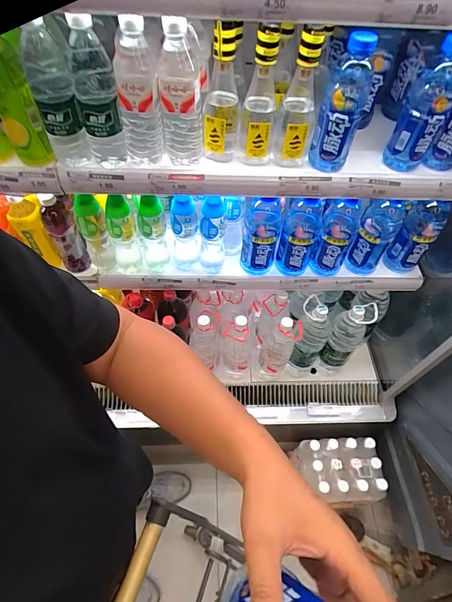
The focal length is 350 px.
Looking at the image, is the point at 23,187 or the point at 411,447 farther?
the point at 411,447

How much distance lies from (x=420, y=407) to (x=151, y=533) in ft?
2.911

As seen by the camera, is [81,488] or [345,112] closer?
[81,488]

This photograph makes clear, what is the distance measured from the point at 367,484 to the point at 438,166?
0.912 metres

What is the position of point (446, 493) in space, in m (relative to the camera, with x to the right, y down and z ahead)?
(0.582, 0.508, 0.919)

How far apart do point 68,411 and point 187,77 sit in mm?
500

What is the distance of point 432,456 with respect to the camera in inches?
38.47

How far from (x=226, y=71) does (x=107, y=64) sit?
0.183 meters

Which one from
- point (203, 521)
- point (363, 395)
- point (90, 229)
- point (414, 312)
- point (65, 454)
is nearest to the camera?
point (65, 454)

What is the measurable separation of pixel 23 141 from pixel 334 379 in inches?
42.21

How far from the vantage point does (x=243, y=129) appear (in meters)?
0.657

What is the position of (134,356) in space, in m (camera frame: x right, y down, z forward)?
(-0.104, 0.063, 0.394)

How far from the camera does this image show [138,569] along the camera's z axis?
468mm

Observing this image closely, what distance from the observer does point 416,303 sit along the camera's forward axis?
1038mm

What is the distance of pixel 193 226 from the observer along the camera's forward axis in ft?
2.601

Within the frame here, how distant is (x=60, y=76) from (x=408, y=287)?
910mm

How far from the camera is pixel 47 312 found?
0.304 meters

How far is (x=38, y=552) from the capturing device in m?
0.289

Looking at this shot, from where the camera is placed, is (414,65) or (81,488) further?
(414,65)

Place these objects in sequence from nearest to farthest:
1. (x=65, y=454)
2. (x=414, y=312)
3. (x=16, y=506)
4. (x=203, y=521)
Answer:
1. (x=16, y=506)
2. (x=65, y=454)
3. (x=203, y=521)
4. (x=414, y=312)

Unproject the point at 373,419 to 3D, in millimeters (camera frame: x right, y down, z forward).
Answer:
(481, 386, 1133)

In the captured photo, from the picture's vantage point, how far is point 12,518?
25.7 centimetres

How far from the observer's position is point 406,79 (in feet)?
2.372
